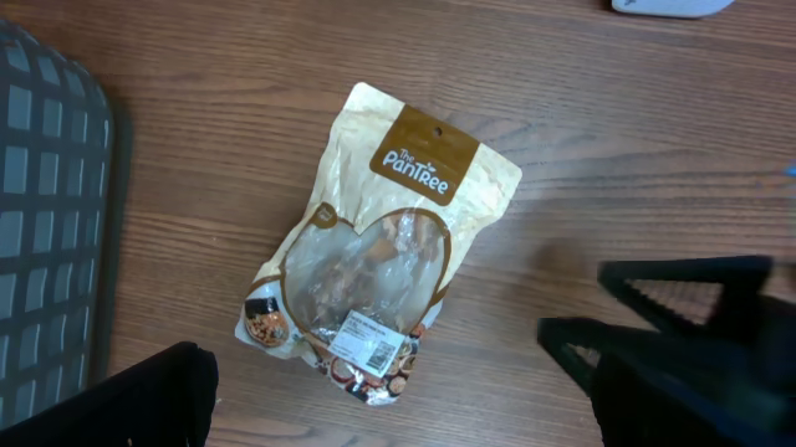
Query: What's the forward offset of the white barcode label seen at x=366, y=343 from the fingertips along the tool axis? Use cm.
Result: 16.6 cm.
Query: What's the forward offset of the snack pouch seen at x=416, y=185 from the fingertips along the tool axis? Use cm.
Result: 21.8 cm.
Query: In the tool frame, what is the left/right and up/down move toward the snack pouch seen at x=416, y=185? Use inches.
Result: Right: 0.5 in, down: 1.4 in.
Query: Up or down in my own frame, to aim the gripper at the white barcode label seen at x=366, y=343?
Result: Down.
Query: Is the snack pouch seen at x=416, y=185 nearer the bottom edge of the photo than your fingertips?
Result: No.
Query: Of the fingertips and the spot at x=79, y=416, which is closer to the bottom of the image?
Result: The spot at x=79, y=416.
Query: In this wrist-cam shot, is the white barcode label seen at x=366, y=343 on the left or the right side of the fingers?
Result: Left.
